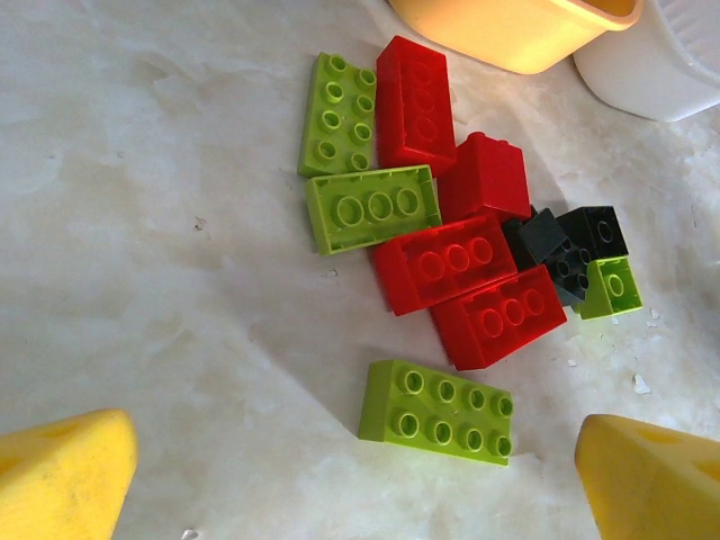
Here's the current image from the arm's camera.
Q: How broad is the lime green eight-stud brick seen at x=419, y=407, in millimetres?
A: Something like 30 mm.
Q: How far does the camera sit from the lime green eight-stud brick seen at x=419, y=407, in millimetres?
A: The depth is 172 mm.
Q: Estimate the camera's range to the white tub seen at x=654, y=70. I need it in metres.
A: Maybe 0.295 m.
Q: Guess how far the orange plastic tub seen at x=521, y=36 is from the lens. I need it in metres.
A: 0.248 m, roughly.
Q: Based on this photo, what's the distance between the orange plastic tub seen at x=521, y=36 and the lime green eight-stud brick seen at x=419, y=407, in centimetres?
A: Somewhere around 21.3 cm.
